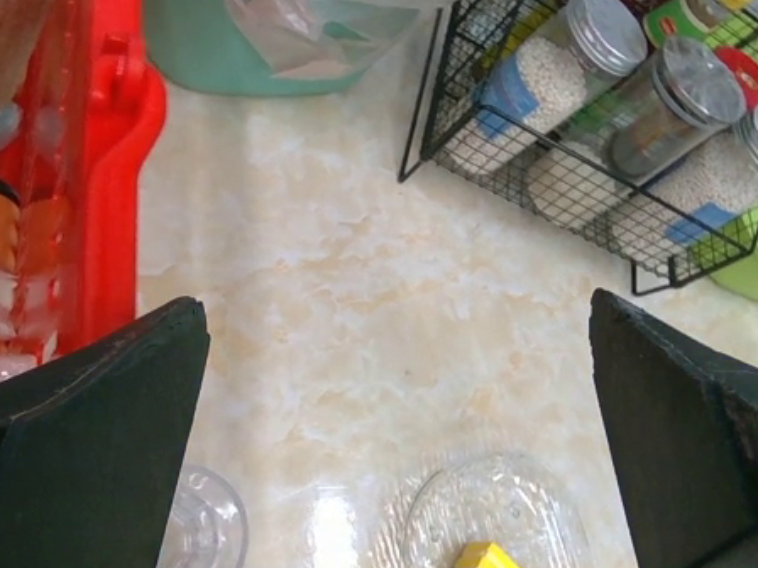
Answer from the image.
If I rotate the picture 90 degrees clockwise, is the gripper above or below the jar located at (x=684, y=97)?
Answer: Above.
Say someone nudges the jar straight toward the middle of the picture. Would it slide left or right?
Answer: Left.
